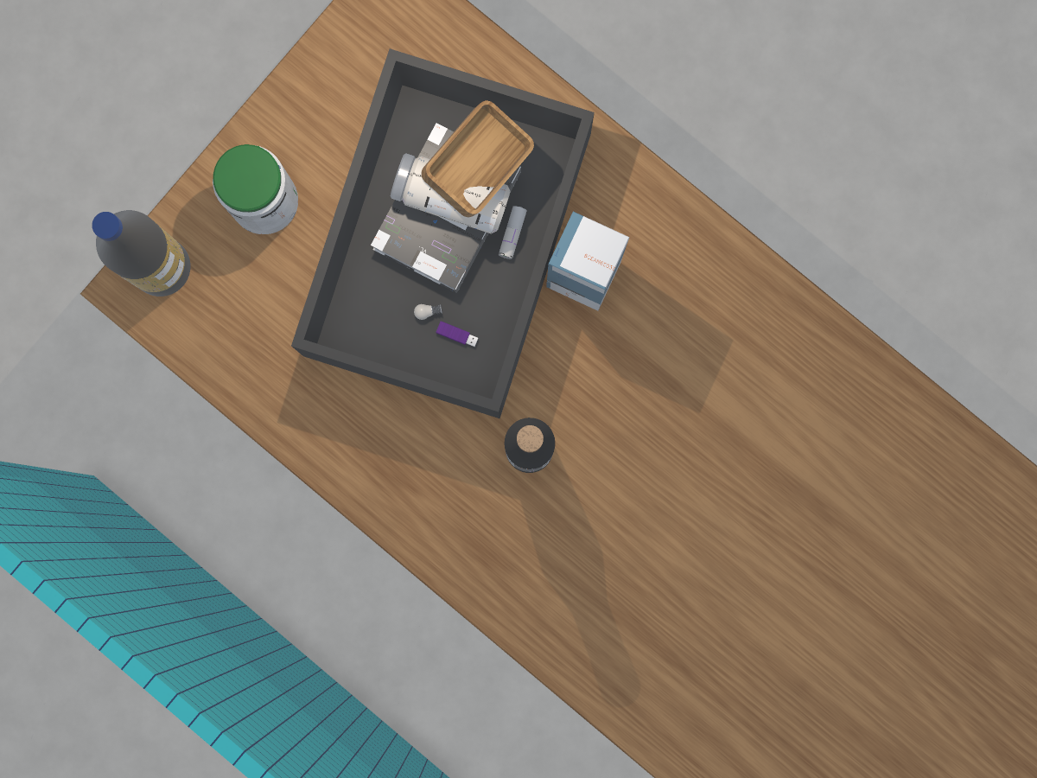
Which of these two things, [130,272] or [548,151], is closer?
[130,272]

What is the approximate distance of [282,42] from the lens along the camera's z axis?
10.383 ft

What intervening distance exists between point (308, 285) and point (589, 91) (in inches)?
40.96

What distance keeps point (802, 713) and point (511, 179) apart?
2.478ft

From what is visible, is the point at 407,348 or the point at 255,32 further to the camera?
the point at 255,32

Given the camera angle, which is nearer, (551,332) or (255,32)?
(551,332)

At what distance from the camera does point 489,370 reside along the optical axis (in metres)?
2.262

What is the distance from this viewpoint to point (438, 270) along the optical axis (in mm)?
2237

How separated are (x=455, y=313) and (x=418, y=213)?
0.133 metres

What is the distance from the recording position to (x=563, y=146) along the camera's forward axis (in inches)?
89.98

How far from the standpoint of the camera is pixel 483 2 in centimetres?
317.0

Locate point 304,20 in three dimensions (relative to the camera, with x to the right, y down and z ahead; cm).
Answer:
(-37.7, -64.9, 316.8)

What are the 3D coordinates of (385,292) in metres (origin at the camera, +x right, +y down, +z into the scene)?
(-0.167, -0.122, 2.270)

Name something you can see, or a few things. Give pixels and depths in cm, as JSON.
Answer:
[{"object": "bottle", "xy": [529, 444], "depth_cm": 202.5}, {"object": "USB stick", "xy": [456, 334], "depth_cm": 225.7}]

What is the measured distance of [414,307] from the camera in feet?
7.443

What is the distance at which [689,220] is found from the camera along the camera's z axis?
7.480 ft

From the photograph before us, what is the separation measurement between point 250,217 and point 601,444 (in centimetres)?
51.6

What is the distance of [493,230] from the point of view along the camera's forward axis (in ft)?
7.228
